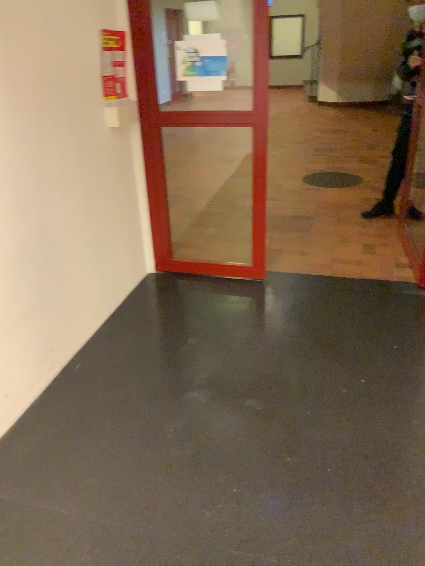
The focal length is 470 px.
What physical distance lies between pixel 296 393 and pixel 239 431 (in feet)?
1.18

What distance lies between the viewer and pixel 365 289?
3.06 metres

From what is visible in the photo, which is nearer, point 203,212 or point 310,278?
point 310,278

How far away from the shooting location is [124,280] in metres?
3.07

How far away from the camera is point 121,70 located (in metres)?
2.63

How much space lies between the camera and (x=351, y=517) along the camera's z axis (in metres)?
1.60

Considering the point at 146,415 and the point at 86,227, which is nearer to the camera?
the point at 146,415

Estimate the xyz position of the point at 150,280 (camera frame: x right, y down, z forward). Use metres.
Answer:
(-0.43, 0.03, 3.30)

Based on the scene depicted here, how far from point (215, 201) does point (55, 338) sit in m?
2.89

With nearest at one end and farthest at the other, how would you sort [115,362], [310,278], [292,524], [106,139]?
1. [292,524]
2. [115,362]
3. [106,139]
4. [310,278]

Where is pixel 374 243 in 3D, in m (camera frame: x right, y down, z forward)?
(1.28, -0.26, 3.71)

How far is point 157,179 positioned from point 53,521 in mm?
2155

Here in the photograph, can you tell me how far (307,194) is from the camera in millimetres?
4926

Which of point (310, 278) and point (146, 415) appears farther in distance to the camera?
point (310, 278)

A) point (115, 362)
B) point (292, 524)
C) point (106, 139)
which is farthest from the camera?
point (106, 139)

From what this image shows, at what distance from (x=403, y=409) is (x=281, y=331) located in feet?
2.57

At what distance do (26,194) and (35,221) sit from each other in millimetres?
131

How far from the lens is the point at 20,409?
210cm

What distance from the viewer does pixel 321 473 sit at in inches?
69.8

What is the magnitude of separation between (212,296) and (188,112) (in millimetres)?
1139

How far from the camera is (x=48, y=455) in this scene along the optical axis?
1.90m

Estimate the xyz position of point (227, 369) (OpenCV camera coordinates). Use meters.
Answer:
(0.08, 0.47, 2.38)

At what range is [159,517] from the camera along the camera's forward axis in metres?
1.63
